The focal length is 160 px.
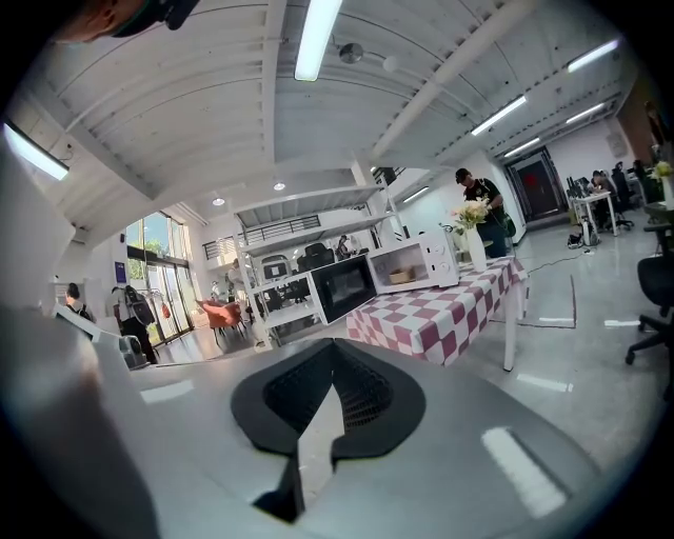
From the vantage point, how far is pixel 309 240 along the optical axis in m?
2.08

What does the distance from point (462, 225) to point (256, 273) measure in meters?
2.09

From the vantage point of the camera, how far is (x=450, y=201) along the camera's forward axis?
373.1cm

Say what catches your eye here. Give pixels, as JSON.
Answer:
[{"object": "person", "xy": [483, 212]}]

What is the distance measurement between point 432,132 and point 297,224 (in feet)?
18.86

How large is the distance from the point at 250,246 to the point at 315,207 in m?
1.09

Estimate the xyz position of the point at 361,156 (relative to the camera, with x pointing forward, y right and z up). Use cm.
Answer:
(253.7, 47.5, 195.9)

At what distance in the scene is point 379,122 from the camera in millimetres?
1967

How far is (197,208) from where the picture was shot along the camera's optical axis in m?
4.83

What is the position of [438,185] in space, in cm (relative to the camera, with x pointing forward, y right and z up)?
(389.5, 300.7, 230.2)

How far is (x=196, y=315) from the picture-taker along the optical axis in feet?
14.29

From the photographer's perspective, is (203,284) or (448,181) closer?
(448,181)

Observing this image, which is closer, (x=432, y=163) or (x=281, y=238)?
(x=281, y=238)

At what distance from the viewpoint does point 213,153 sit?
153.7 centimetres

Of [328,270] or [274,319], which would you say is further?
[274,319]

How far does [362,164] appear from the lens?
2.51 metres

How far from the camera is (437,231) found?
0.57m

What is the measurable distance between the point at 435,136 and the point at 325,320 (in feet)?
13.03
